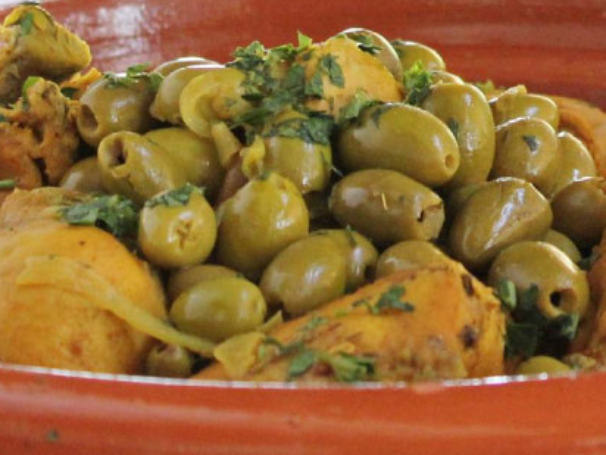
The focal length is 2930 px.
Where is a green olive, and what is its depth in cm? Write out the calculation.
Pixel: (400, 143)
Edge pixels: (340, 133), (461, 155)
Size in pixels = sqrt((461 - 340)^2 + (155 - 133)^2) = 123 px
Real size: about 2.7 cm
Depth = focal length * real size / size in pixels = 2930 * 2.7 / 123 = 64.3 cm
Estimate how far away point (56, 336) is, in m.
0.57
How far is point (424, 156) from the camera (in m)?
0.65
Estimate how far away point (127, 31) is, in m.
0.78
